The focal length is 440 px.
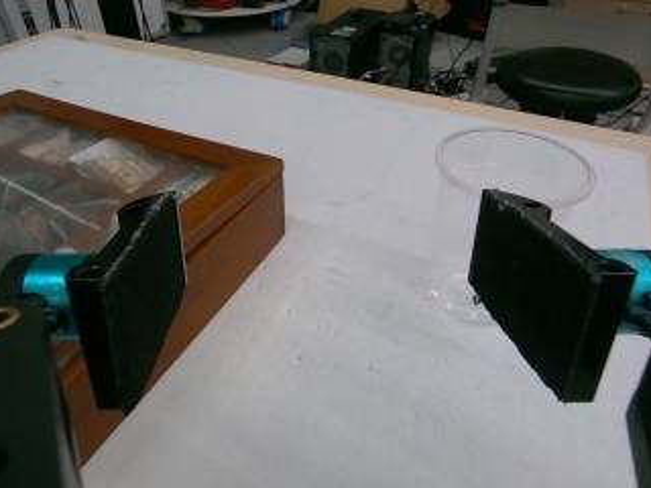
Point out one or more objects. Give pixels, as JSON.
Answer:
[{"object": "clear plastic cup", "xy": [513, 169]}]

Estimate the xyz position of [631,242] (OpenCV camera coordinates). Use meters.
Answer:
(0.209, -0.001, 0.319)

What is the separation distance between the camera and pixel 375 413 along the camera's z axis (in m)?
0.216

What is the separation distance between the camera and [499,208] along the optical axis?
103 millimetres

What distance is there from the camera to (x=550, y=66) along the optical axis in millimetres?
1099

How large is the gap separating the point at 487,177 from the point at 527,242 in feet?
0.524

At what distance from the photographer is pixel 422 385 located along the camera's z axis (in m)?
0.228

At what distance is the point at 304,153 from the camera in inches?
15.66

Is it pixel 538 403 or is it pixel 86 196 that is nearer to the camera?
pixel 538 403

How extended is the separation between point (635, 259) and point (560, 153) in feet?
0.512

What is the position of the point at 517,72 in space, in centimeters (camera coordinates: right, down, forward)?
(45.4, -40.9, 108.2)

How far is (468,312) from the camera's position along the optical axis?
0.838 ft

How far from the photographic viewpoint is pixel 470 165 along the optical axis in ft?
0.780

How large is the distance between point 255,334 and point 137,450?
82 millimetres

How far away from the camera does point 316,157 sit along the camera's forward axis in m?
0.394

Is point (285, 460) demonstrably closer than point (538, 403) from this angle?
Yes

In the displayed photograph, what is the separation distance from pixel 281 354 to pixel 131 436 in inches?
3.27

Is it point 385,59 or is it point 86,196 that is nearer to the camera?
point 86,196
